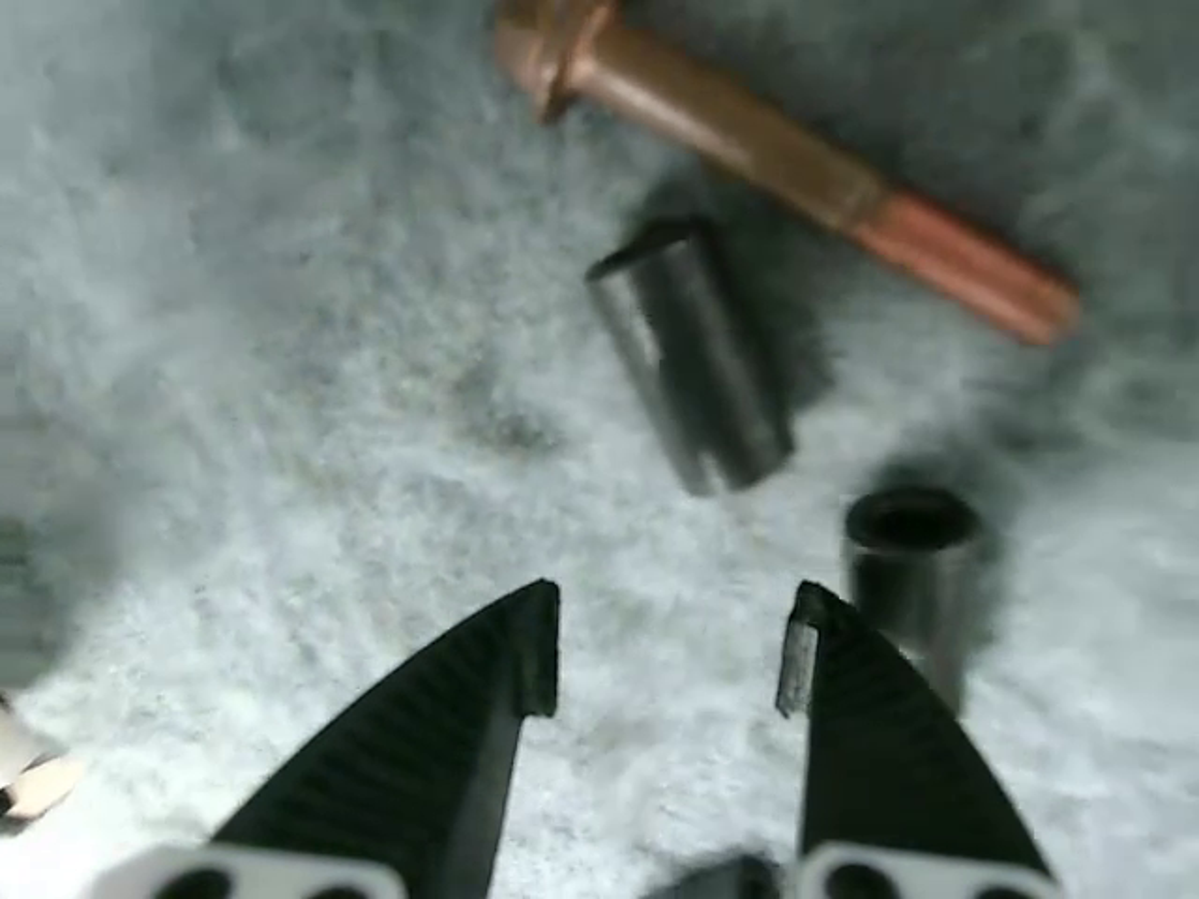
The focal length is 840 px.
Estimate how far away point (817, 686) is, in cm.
10.3
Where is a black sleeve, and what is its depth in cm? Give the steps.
Pixel: (695, 356)
Endpoints: (634, 385), (758, 326)
Size in the image = sqrt((758 - 634)**2 + (385 - 326)**2) = 137 px
Real size ~ 1.8 cm
Distance = focal length * real size / size in the image = 840 * 1.8 / 137 = 11.0 cm
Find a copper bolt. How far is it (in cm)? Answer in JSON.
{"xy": [780, 169], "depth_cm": 9.9}
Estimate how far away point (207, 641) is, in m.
0.18
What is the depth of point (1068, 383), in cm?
11.0
